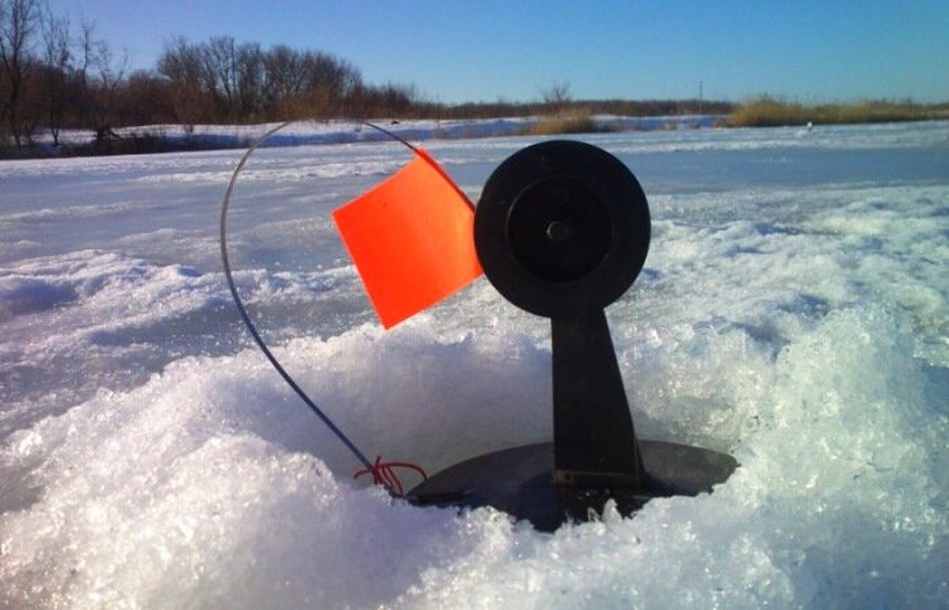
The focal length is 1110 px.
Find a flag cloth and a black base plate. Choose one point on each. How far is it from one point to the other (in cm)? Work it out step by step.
Flag cloth: pixel (411, 239), depth ~ 52.1 cm
Black base plate: pixel (564, 503), depth ~ 50.4 cm
Difference across the image ~ 14.0 cm
Depth difference = 52.1 - 50.4 = 1.7 cm
Total distance = sqrt(difference across the image**2 + depth difference**2) = sqrt(14.0**2 + 1.7**2) = 14.1 cm
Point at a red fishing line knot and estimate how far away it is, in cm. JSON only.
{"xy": [389, 475], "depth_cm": 57.7}
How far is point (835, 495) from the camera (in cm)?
43.8
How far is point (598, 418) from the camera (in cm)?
50.8
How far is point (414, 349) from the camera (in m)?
0.672
